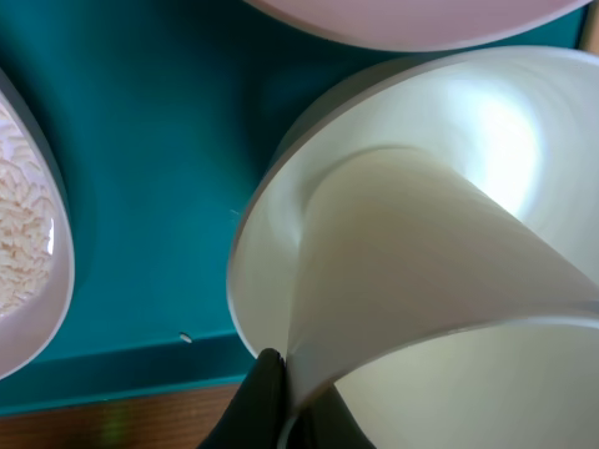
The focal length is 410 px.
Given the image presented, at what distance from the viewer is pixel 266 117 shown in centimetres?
12.8

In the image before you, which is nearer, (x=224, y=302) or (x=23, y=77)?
(x=23, y=77)

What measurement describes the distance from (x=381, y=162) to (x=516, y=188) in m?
0.05

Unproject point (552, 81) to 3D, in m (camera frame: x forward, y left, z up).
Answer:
(0.094, -0.058, 0.033)

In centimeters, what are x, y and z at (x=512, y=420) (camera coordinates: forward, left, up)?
(10.0, -5.2, -4.9)

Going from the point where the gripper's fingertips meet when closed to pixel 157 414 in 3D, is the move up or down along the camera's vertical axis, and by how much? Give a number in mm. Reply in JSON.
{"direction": "down", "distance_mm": 71}

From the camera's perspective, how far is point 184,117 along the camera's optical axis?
0.412 ft

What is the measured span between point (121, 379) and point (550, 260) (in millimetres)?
179

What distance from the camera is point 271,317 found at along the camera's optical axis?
122 millimetres

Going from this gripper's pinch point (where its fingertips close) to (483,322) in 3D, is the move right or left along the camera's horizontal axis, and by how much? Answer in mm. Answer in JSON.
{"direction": "right", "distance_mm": 30}

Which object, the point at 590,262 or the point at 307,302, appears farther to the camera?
the point at 590,262

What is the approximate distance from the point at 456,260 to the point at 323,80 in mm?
73

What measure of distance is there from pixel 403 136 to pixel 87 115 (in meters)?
0.10

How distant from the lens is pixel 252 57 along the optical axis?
117 millimetres

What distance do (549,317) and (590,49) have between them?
0.334 ft

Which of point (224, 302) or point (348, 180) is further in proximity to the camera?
point (224, 302)

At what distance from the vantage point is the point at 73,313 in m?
0.17

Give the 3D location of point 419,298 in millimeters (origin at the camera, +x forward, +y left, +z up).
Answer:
(67, -20, -12)

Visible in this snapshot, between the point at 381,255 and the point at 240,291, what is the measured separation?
1.68 inches

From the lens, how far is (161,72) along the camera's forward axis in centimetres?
11.7

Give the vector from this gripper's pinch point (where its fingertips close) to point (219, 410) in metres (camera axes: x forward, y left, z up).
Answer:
(0.128, 0.041, -0.070)

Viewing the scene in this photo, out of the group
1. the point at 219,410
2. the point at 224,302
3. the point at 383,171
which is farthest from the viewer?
the point at 219,410

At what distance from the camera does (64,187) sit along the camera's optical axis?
0.429 ft

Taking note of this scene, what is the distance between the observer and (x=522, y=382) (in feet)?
0.33

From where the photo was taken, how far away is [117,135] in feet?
0.42

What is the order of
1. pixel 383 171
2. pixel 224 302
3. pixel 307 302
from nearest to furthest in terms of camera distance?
pixel 307 302 < pixel 383 171 < pixel 224 302

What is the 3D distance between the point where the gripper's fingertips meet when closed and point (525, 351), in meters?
0.06
